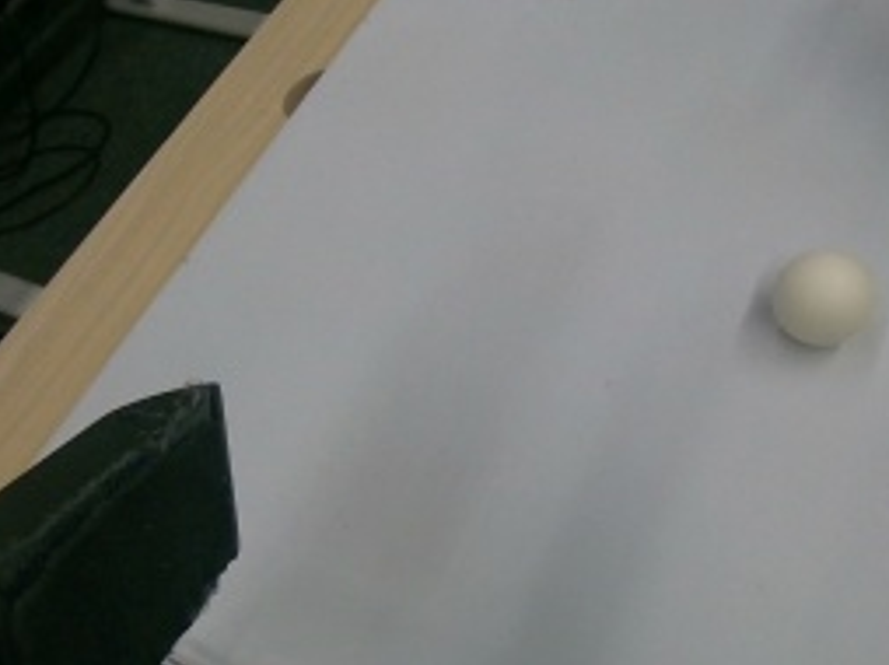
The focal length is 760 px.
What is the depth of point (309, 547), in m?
0.329
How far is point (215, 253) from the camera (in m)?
0.422
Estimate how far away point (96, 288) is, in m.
0.453
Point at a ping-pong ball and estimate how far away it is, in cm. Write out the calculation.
Position in the image: (827, 285)
Endpoints: (771, 301), (873, 301)
Span in the image = 873 − 771 = 102 px
Real span ≈ 4.0 cm
Depth = focal length × real span / span in the image = 760 × 4.0 / 102 = 29.8 cm
